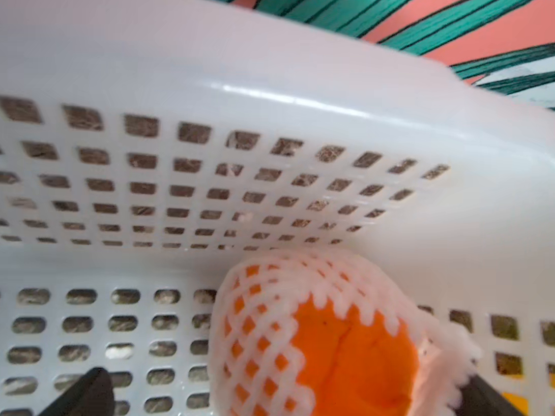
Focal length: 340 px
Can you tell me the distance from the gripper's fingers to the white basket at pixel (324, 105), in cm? Around 7.2 centimetres.
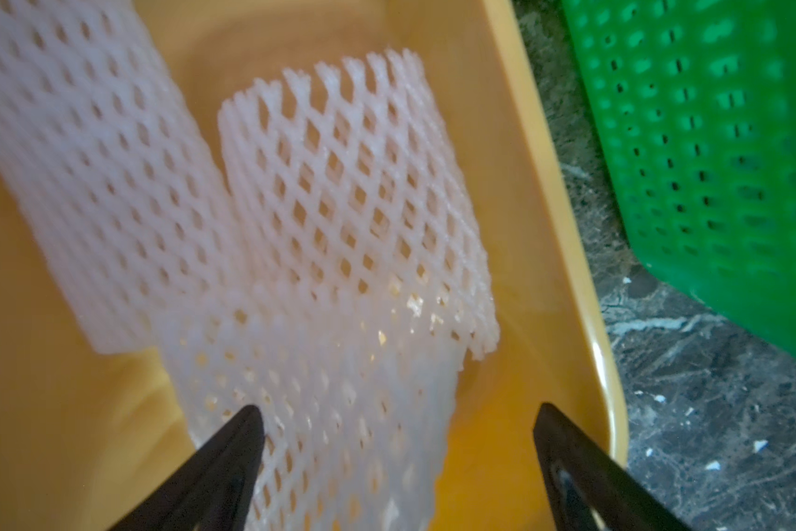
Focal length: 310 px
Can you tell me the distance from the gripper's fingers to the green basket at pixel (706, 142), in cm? Around 11.0 centimetres.
